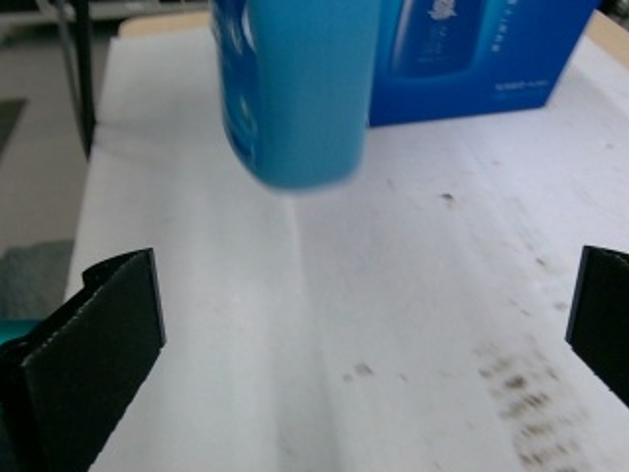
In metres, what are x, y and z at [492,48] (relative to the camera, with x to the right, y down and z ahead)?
(0.133, -0.140, 0.316)

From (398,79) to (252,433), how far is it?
0.26m

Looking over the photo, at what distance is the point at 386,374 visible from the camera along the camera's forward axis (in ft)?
0.74

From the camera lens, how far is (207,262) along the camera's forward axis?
0.27 metres

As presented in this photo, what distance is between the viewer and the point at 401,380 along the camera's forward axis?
0.23 meters

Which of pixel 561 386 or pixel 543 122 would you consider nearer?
pixel 561 386

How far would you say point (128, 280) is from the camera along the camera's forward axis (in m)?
0.08

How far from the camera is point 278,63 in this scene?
0.418 feet

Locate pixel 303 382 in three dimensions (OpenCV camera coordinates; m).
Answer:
(-0.006, 0.077, 0.225)

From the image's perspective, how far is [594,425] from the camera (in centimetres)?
20.9

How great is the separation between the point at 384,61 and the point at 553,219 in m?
0.16

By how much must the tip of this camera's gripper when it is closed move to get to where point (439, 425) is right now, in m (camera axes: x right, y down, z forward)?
(0.052, 0.088, 0.098)

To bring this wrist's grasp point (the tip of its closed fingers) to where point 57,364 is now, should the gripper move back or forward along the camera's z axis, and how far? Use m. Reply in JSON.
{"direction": "back", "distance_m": 0.049}

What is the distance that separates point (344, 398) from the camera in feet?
0.72

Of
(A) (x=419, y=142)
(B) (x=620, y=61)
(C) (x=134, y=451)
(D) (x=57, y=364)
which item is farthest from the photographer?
(B) (x=620, y=61)

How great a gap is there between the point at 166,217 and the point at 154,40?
266 mm

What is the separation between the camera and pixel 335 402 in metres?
0.22

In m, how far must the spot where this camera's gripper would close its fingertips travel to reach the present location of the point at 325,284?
0.15

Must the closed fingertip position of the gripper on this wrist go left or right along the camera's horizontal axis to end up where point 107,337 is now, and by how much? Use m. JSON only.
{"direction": "left", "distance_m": 0.046}

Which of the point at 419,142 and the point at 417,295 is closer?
the point at 417,295

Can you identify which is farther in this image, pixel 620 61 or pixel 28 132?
pixel 28 132

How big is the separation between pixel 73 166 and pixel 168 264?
130.4 cm

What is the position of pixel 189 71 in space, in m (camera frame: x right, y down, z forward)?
(-0.122, -0.160, 0.416)

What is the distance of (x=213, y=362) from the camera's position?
23.2 centimetres

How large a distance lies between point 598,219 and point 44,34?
232.3 centimetres

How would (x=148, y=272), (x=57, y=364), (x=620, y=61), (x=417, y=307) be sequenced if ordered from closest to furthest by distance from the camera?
(x=57, y=364) < (x=148, y=272) < (x=417, y=307) < (x=620, y=61)

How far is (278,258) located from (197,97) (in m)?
0.20
